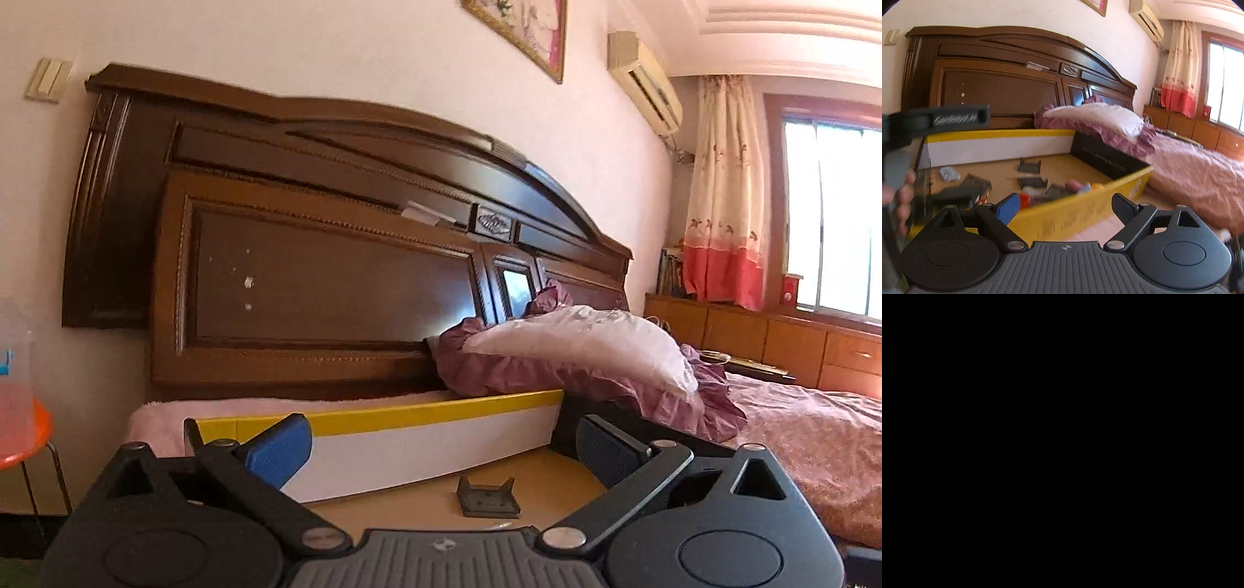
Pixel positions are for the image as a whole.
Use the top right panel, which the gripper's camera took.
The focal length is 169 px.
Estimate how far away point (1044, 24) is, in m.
0.894
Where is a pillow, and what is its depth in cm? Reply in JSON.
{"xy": [1096, 117], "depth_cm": 62.3}
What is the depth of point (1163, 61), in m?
2.147
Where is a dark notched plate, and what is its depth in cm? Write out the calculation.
Location: (1029, 166)
Opposite edges: (1018, 165), (1040, 167)
Size in the image = √((1040 − 1018)² + (167 − 165)²) = 22 px
Actual size ≈ 6.2 cm
Depth = focal length × actual size / size in the image = 169 × 6.2 / 22 = 47.6 cm
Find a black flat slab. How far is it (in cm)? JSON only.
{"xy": [956, 194], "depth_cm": 22.9}
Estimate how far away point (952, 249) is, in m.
0.045
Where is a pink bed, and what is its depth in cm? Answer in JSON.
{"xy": [1198, 172], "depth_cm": 41.5}
